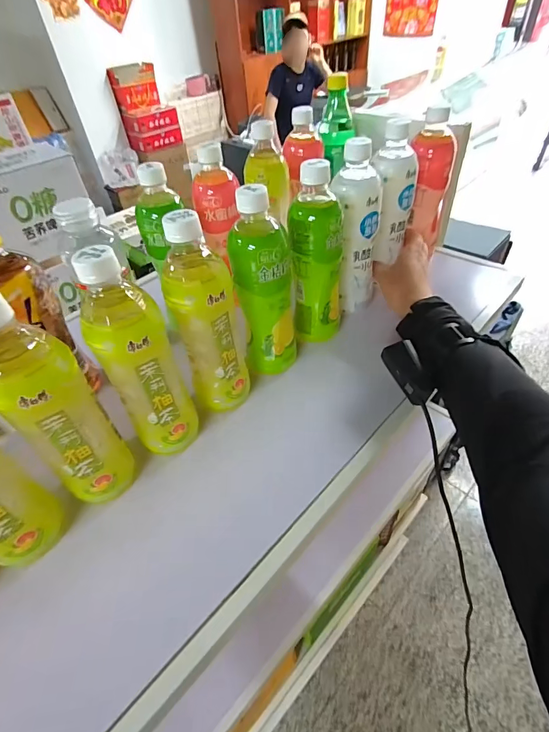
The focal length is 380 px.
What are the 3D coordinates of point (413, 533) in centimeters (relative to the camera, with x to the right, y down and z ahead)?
(52.5, 63.5, 143.8)

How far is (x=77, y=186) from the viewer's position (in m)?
1.036

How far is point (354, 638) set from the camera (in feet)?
4.071

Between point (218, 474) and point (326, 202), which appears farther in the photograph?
point (218, 474)

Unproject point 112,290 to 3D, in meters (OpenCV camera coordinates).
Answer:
(-0.126, -0.059, 0.296)

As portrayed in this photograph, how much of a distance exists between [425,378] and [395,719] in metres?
1.258

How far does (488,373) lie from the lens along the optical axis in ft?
1.096

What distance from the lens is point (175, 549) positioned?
0.470 metres

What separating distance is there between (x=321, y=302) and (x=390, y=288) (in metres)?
0.104

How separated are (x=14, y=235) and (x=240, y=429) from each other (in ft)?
2.836

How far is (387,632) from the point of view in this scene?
1.263 meters

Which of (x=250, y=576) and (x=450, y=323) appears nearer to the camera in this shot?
(x=250, y=576)

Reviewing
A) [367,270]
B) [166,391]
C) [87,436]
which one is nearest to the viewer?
[87,436]

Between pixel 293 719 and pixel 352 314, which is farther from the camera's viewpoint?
pixel 293 719

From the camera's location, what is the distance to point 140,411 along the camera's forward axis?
357 mm

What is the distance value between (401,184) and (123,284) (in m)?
0.376

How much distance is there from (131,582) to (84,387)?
260 mm

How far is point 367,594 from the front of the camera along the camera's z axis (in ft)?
4.325

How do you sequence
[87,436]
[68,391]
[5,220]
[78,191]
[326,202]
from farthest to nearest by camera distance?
[78,191] > [5,220] > [326,202] > [87,436] > [68,391]

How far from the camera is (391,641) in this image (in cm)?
124.3

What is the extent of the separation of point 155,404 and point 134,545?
0.667ft

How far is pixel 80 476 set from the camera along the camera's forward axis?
338mm

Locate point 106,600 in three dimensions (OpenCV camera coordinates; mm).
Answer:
(-182, 255, 411)
